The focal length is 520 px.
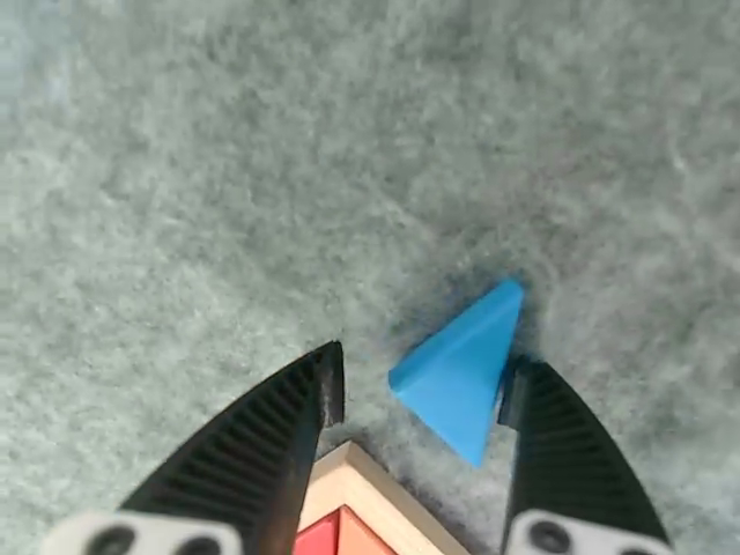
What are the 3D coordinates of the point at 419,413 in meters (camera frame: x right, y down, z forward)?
(0.013, 0.034, 0.125)

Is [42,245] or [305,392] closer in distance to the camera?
[305,392]

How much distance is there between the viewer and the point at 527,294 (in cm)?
12.0

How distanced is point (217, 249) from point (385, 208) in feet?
0.146

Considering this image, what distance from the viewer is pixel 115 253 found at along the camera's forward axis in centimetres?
13.9

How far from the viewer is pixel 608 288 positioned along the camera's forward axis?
0.379ft

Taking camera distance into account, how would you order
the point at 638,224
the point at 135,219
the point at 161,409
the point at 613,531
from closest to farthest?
the point at 613,531, the point at 638,224, the point at 135,219, the point at 161,409

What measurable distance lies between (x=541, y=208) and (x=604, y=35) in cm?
3.4

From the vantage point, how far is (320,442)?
0.490ft

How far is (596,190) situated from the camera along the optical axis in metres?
0.108

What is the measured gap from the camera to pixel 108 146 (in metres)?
0.127

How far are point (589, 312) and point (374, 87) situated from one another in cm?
6.9

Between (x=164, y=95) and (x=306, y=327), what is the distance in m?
0.064

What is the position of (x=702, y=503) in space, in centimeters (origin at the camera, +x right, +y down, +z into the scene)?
(8.4, 5.8, 13.1)

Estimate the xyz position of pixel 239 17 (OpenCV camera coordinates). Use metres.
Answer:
(-0.026, -0.053, 0.109)

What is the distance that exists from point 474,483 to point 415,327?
49 mm

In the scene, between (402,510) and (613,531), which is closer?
(613,531)

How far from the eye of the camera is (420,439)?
142 millimetres

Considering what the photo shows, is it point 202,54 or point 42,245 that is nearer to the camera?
point 202,54

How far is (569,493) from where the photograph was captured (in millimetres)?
82

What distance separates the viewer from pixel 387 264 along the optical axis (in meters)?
0.124

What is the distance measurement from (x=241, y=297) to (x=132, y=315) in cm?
3.4

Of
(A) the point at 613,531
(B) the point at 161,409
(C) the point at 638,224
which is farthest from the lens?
(B) the point at 161,409
